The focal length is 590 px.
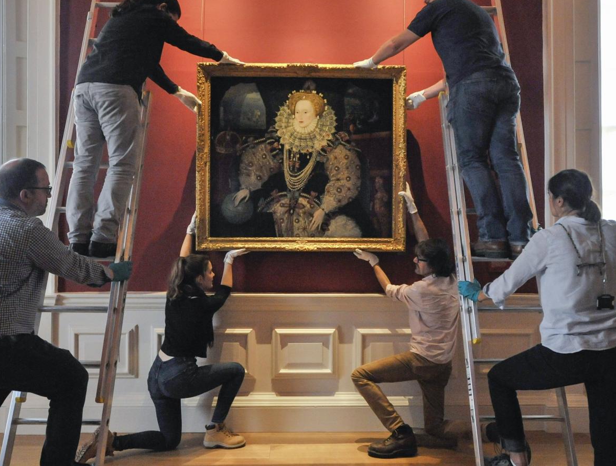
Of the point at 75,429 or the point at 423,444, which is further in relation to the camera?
the point at 423,444

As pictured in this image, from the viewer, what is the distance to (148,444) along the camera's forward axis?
319 cm

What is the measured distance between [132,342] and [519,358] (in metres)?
2.26

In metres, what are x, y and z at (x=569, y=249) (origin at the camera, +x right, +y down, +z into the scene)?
(0.97, 0.06, 2.20)

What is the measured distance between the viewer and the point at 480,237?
278 centimetres

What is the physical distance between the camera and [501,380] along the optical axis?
2383mm

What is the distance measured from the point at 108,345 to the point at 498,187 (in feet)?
7.69

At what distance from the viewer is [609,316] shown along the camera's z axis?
2181mm

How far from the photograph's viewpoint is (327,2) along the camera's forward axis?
144 inches

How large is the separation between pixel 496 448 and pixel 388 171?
1660 mm

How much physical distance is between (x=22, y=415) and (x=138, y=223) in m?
1.31

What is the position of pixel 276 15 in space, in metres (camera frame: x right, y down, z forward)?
(-0.20, -1.37, 3.66)

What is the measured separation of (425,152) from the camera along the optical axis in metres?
3.69

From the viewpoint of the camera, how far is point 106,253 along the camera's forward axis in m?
2.63

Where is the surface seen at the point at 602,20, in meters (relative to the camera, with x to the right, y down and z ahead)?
(1.96, -1.41, 3.92)

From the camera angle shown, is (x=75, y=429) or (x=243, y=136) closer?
(x=75, y=429)

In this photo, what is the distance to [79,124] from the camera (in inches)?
108

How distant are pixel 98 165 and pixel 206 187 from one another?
2.90 feet

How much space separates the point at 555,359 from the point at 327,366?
1.63m

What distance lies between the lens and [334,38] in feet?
12.0

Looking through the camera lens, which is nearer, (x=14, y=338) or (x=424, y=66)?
(x=14, y=338)
